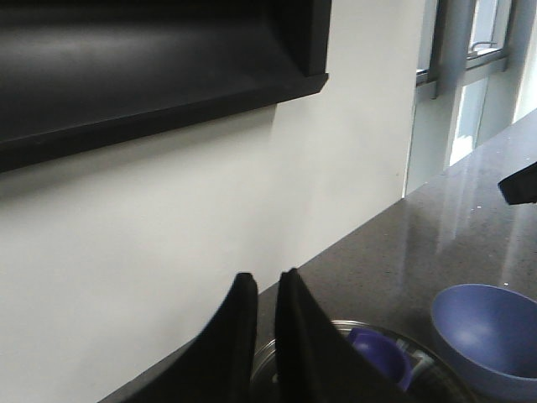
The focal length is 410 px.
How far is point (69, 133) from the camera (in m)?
0.287
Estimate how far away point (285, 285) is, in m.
0.102
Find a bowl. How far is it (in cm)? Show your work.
Location: (375, 348)
Endpoints: (355, 327), (410, 379)
Apparent size = sqrt((410 - 355)^2 + (379 - 327)^2) = 76 px
Physical size ≈ 4.8 cm
Depth = focal length * physical size / apparent size = 410 * 4.8 / 76 = 25.9 cm
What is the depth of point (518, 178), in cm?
35.2
